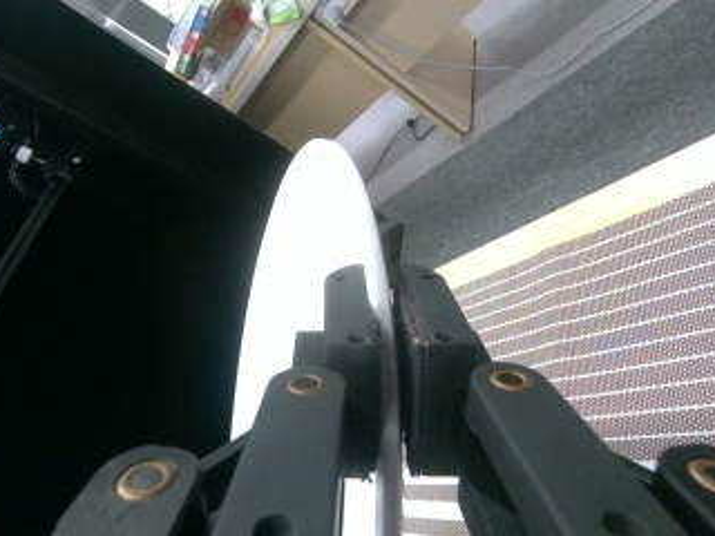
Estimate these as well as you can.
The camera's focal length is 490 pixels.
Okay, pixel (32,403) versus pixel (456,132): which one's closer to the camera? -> pixel (32,403)
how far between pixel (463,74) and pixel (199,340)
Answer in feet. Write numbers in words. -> four feet
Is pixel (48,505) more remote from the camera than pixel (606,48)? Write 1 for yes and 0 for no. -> 0
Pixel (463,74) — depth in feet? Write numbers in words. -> six feet
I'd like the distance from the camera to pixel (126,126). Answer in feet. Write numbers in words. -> four feet
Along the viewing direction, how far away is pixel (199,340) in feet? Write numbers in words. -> five feet
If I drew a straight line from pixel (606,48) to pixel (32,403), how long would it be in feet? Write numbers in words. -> six feet
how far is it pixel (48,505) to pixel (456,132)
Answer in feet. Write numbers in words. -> five feet
